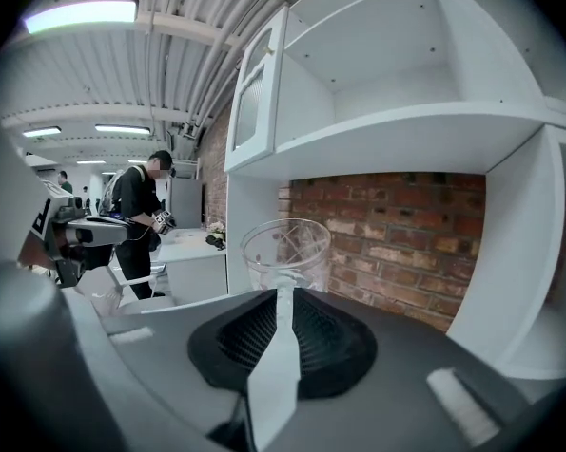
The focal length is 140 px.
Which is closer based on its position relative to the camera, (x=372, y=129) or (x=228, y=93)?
(x=372, y=129)

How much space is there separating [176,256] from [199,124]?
2482 millimetres

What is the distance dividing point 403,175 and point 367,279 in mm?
354

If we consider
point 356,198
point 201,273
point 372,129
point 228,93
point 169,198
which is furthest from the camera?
point 169,198

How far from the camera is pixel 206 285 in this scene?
1.130 meters

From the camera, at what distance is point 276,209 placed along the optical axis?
665 millimetres

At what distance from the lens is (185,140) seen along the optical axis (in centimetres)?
270.5

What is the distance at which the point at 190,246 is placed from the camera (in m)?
1.239

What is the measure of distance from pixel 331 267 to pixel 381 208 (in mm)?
289

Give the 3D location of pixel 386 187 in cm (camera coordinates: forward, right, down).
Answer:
(37.4, 31.6, -11.5)

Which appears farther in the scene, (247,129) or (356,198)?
(356,198)

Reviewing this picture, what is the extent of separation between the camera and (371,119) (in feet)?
0.468

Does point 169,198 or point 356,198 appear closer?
point 356,198

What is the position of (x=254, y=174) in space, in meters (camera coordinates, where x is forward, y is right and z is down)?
(0.536, -0.112, -0.201)

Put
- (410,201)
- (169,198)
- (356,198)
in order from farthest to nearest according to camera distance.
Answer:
(169,198) > (356,198) > (410,201)

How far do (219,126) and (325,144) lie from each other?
89.30 inches

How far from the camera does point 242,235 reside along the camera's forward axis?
0.578 metres

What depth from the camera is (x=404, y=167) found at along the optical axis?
0.902 ft

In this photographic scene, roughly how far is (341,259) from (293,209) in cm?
31.9

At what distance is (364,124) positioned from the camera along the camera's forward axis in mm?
152

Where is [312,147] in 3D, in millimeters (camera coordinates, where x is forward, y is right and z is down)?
(255, 57, -152)

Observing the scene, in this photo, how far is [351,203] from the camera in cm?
46.7

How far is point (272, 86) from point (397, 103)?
1.092 ft
